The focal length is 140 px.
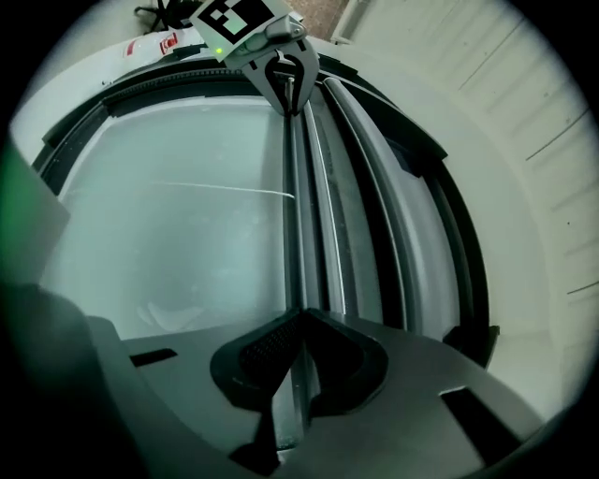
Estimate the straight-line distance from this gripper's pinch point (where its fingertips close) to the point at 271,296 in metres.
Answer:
0.067

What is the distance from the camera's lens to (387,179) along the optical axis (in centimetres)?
13.9

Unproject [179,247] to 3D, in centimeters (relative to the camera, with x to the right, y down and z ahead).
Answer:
(-15.8, 1.0, 14.8)

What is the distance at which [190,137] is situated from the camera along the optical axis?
204 millimetres

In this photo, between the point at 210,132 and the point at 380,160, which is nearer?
the point at 380,160

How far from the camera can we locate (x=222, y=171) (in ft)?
0.658

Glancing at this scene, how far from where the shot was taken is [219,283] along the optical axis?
0.152 meters

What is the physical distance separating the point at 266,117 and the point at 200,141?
6.83 inches

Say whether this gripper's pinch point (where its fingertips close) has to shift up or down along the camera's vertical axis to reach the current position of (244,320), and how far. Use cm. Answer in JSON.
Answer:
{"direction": "down", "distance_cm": 4.3}

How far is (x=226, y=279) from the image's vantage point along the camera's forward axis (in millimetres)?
156

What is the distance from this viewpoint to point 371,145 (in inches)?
6.18

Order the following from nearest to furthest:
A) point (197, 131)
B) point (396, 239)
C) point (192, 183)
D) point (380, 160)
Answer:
point (396, 239) → point (380, 160) → point (192, 183) → point (197, 131)

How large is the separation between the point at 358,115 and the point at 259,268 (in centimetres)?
28.7

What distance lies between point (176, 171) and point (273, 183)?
0.171 metres

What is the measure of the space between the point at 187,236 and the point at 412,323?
266 mm

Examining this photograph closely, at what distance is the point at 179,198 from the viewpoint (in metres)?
0.166

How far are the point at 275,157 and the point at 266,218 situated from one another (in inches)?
5.11

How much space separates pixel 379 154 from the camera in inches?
5.89

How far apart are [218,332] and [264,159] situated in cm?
27.6

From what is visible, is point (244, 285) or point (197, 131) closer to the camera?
point (244, 285)

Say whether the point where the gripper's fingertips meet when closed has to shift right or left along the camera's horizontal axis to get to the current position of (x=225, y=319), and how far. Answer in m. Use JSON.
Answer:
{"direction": "left", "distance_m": 0.083}

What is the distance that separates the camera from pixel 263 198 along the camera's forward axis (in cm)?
20.6

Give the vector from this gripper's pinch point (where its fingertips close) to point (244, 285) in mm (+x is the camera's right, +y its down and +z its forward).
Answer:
(-63, 3, 53)

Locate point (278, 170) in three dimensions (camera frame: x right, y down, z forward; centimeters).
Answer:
(-4.1, -12.0, 23.0)

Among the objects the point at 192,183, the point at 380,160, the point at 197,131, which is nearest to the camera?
the point at 380,160

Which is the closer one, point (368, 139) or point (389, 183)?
point (389, 183)

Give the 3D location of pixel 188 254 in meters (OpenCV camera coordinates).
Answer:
(-0.143, 0.018, 0.150)
